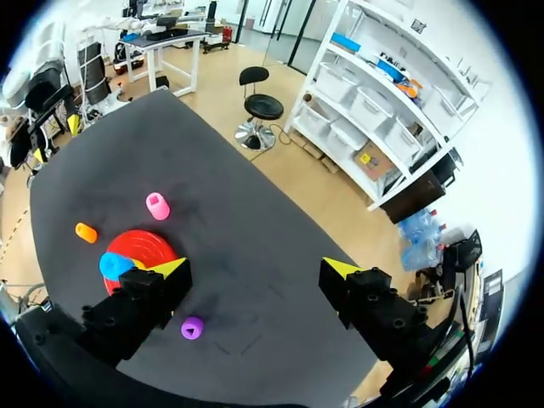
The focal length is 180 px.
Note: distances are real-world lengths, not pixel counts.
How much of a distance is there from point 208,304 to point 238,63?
10.242 ft

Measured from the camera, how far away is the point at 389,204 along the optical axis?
1401 millimetres

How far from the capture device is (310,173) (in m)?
1.47

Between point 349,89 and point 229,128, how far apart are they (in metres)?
1.06

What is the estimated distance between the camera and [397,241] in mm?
1375

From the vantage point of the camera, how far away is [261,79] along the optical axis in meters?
1.16

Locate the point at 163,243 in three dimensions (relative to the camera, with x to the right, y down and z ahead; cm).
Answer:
(-18.5, 8.5, 29.6)

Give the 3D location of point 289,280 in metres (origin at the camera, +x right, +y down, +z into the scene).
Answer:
(0.056, 0.165, 0.334)

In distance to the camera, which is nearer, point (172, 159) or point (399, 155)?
point (172, 159)

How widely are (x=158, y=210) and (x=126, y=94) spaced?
230.6cm

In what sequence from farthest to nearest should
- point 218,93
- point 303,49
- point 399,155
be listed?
point 303,49 > point 218,93 > point 399,155

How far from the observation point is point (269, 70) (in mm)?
2315

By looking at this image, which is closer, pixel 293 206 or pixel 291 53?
pixel 293 206

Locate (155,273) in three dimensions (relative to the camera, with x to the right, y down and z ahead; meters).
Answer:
(-0.049, 0.034, 0.067)

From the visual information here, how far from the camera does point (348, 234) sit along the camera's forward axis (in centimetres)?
128.0

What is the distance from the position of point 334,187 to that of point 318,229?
1.18 meters

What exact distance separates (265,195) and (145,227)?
277mm

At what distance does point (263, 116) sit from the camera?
118.1 centimetres

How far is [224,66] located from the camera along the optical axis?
6.993ft

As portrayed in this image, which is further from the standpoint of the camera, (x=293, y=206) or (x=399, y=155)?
(x=399, y=155)

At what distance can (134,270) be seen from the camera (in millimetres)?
64

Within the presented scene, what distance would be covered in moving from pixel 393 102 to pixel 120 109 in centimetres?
176.5

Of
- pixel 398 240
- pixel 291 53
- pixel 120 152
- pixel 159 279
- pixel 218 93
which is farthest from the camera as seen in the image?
pixel 291 53
